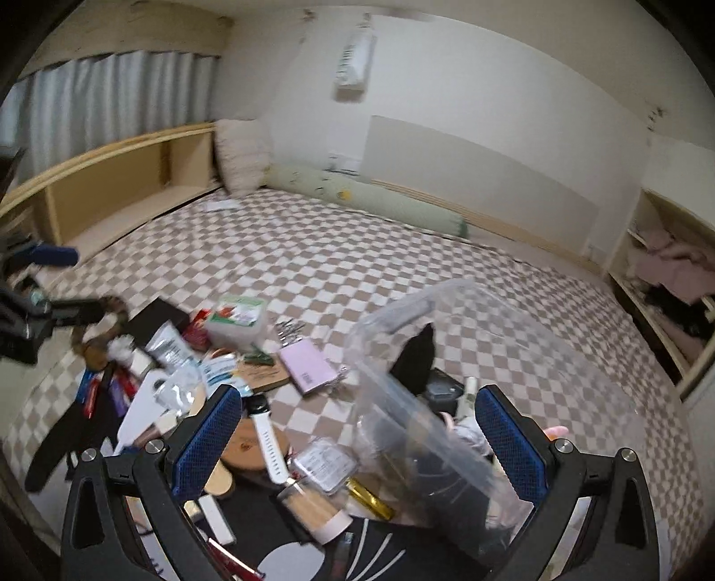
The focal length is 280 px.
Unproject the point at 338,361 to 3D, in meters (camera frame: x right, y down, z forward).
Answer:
(-0.039, 0.095, 0.484)

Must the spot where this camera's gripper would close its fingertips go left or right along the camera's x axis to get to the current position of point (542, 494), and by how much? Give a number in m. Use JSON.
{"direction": "right", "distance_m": 0.051}

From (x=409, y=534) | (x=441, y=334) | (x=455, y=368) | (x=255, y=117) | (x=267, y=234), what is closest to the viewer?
(x=409, y=534)

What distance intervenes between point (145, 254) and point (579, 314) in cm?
140.2

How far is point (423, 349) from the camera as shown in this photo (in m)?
0.355

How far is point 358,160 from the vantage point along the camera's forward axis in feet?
3.598

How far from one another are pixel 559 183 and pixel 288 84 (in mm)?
1310

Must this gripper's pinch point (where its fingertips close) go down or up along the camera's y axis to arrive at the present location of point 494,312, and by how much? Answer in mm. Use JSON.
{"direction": "up", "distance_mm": 29}

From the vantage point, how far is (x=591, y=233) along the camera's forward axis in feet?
3.206

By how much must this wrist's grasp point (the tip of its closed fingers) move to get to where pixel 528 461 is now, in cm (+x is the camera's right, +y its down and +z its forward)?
(5.1, 1.1, -6.6)

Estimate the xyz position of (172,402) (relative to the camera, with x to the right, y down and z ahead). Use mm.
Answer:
(-281, 142, 326)

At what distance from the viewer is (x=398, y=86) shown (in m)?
0.860

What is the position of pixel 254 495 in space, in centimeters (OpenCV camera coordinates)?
(-13.4, 23.9, 27.2)

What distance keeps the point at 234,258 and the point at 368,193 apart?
0.642m

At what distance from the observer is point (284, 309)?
565 mm

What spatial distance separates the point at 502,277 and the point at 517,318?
1.908ft

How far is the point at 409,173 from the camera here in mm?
1083

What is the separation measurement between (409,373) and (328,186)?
96.9 cm

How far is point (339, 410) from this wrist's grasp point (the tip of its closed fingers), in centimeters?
30.6

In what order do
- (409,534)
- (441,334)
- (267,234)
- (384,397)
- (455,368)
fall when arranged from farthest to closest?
(267,234), (441,334), (455,368), (409,534), (384,397)

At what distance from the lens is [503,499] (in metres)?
0.144

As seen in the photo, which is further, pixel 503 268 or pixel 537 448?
pixel 503 268

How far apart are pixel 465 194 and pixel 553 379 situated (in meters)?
0.870

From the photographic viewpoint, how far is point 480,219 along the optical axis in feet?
3.679

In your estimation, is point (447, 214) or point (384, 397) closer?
point (384, 397)

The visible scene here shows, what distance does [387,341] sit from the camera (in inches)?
12.04
